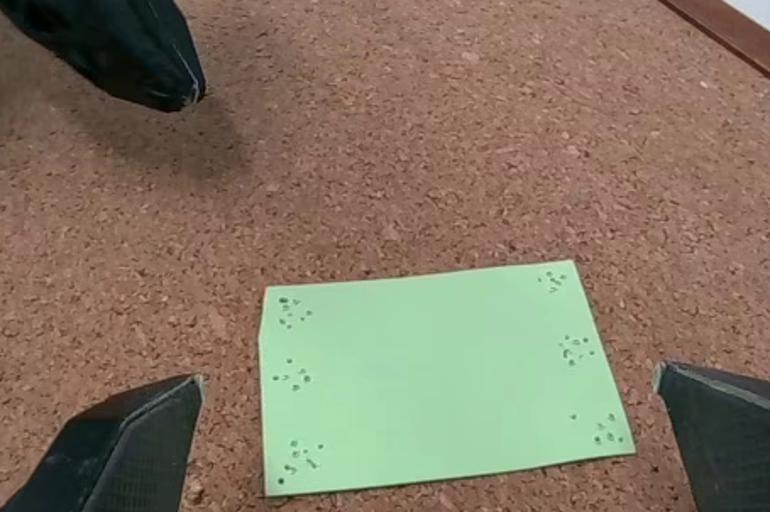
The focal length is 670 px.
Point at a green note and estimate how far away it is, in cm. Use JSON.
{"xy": [471, 372], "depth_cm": 14.2}
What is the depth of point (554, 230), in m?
0.168
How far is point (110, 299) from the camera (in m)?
0.154
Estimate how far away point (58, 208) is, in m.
0.173
